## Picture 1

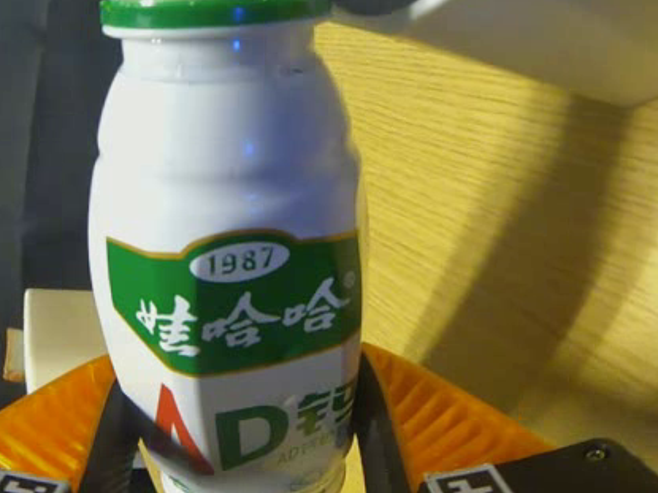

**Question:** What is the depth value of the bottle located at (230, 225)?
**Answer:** Its depth is about 8.1 cm.

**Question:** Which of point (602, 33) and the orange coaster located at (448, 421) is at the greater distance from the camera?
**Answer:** The orange coaster located at (448, 421) is the farther one.

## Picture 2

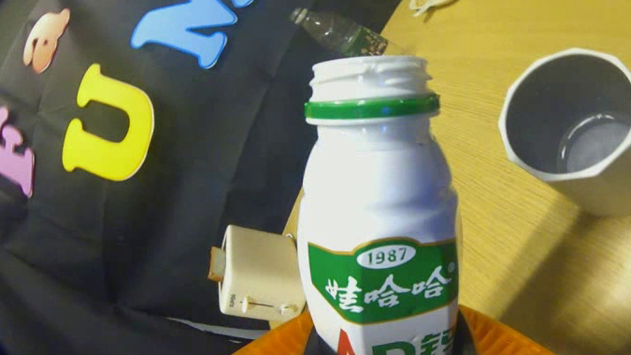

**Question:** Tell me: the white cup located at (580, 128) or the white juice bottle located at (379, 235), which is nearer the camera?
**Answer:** It's the white juice bottle.

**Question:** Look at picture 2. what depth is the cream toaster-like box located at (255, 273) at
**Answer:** About 47.7 cm from the camera.

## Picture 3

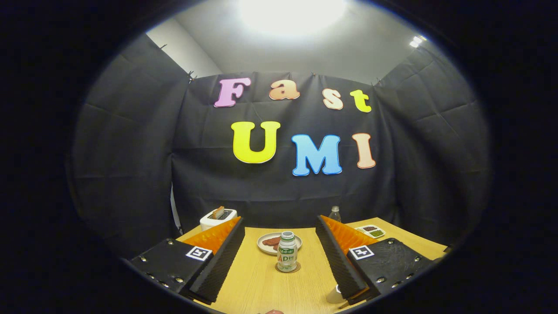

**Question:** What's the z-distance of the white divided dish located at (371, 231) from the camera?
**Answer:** Looks like 51.3 cm.

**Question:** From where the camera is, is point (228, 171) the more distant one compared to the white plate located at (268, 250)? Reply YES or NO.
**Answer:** YES.

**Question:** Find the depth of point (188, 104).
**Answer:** Roughly 84.0 cm.

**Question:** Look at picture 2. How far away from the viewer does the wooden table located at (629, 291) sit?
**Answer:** It's about 10.0 cm away.

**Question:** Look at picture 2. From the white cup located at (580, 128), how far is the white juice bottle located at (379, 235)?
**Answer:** Just about 18.5 cm.

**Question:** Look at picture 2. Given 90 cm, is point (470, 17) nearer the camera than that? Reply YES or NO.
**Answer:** YES.

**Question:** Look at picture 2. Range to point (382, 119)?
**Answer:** Around 7.5 cm.

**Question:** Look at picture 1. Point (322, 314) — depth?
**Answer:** Its depth is about 9.9 cm.

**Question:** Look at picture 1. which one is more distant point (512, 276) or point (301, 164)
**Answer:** Point (512, 276) sits farther back.

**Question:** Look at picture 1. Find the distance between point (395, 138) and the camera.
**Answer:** Maybe 23.9 cm.

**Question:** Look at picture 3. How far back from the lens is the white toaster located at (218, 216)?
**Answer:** Depth: 54.7 cm.

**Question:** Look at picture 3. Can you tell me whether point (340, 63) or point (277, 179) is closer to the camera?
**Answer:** Should be point (277, 179).

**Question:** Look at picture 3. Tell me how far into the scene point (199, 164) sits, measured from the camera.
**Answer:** 80.7 cm from the camera.

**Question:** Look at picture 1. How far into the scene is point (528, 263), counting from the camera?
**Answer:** I'd say 18.4 cm.

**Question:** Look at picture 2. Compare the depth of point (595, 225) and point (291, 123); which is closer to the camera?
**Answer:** Point (595, 225) is closer.

